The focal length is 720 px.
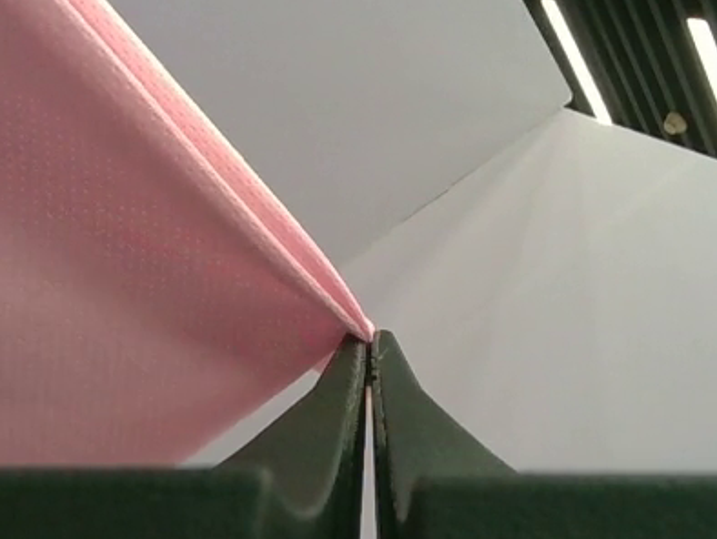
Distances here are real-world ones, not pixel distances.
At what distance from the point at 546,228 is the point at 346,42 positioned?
0.287 metres

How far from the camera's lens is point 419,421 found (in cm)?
9.5

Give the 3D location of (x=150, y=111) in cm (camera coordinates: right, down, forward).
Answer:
(-3.1, -2.4, 10.7)

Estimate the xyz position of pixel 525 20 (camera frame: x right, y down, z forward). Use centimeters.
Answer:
(18.9, -28.2, 79.8)

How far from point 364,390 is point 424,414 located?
0.015 metres

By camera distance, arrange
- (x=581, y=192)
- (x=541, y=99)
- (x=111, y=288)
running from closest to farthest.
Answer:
1. (x=111, y=288)
2. (x=581, y=192)
3. (x=541, y=99)

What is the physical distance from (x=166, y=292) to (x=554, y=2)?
12.907ft

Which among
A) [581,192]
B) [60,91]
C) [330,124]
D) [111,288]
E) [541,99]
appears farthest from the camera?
[541,99]

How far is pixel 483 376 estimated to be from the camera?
0.576 m

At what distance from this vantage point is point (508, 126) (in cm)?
83.9

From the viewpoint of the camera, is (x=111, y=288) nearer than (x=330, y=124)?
Yes

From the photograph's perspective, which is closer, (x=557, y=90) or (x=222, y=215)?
(x=222, y=215)

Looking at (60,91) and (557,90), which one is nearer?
(60,91)

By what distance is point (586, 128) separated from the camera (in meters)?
0.791

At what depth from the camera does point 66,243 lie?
0.124 meters

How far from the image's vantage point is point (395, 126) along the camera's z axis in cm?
79.8

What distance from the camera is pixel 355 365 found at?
0.122 m

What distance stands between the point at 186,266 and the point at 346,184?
0.688 metres

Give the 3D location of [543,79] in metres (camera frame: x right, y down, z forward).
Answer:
(0.217, -0.224, 0.830)

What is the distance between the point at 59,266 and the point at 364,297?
65.3cm

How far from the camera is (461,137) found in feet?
2.707

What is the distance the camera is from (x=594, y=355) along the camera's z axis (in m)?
0.525
